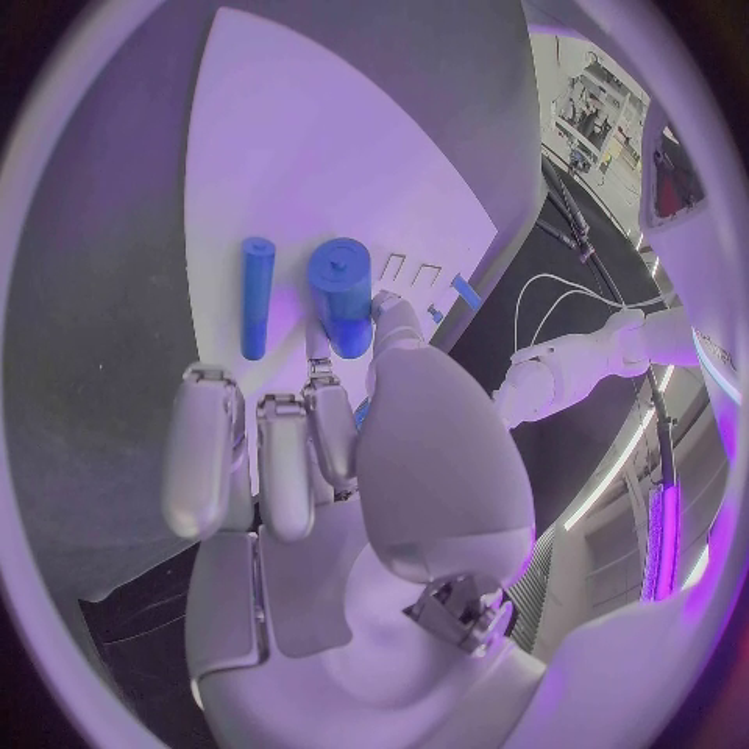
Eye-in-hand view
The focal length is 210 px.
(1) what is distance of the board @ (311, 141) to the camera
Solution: 6.5 centimetres
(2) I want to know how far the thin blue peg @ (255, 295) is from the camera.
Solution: 8.0 centimetres
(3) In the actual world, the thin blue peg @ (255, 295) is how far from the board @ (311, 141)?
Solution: 5.8 centimetres
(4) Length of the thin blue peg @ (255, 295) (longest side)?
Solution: 4.9 centimetres
